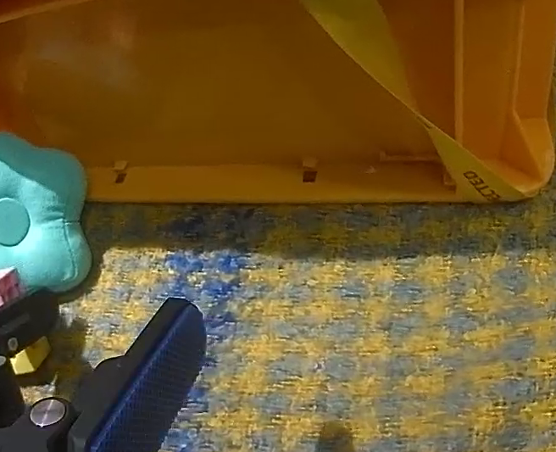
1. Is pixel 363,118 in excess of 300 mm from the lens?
no
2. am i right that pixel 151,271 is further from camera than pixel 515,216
yes
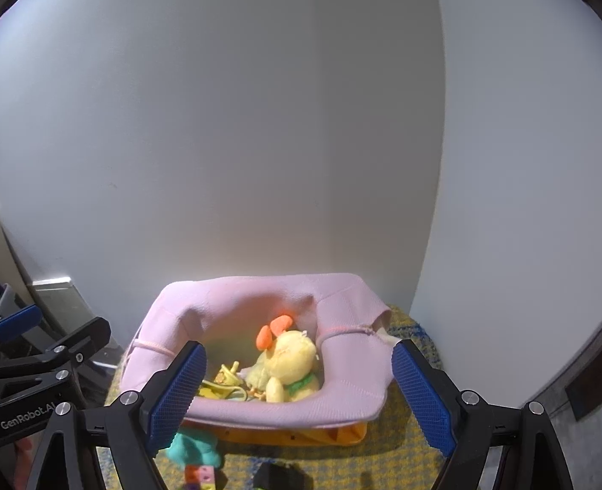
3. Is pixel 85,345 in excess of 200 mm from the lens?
no
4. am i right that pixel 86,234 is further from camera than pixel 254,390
yes
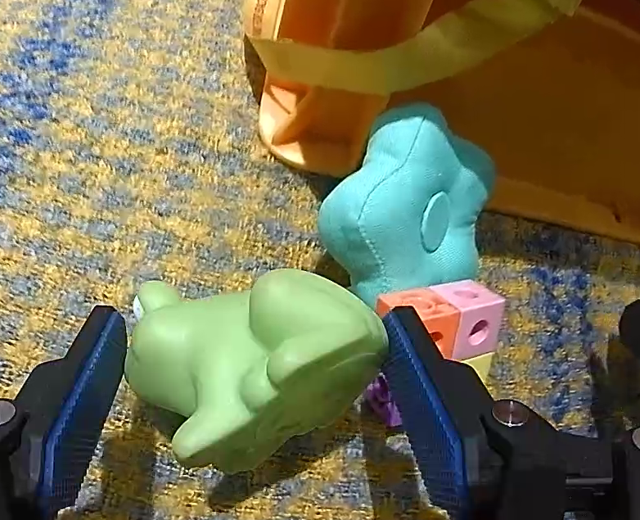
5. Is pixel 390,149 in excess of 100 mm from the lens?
yes
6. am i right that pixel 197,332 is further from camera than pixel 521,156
no
